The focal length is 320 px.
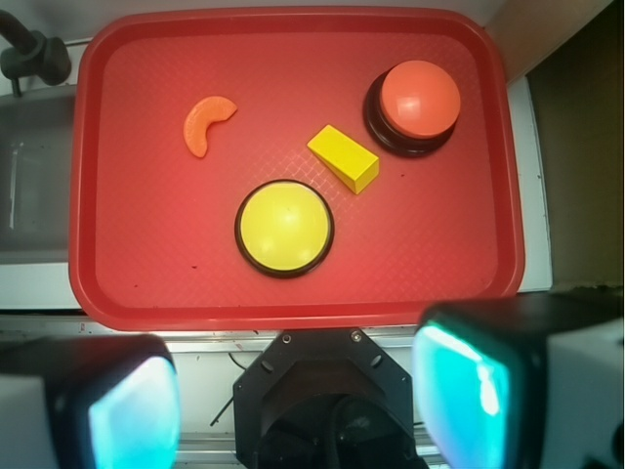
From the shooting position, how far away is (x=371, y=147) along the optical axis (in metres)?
0.30

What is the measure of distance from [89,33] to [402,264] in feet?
1.29

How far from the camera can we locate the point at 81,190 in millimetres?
284

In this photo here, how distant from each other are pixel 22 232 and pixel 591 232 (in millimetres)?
528

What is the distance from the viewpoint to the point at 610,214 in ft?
0.79

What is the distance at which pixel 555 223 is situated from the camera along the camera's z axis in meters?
0.30

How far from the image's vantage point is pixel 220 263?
291mm

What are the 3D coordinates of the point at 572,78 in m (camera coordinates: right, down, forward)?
(0.253, -0.147, 0.265)

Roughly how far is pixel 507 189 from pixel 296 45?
244 millimetres

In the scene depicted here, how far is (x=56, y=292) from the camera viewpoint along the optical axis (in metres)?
0.29

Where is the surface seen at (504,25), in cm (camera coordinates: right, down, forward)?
(20.8, -21.3, 29.6)

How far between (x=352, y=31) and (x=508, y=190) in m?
0.22

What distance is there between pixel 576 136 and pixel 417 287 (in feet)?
0.66

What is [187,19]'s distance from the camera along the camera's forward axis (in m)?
0.30

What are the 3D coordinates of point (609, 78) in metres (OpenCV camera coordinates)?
(0.253, -0.130, 0.224)

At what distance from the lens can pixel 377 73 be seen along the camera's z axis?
0.31 metres

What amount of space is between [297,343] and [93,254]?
0.20 m

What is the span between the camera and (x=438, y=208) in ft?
0.98
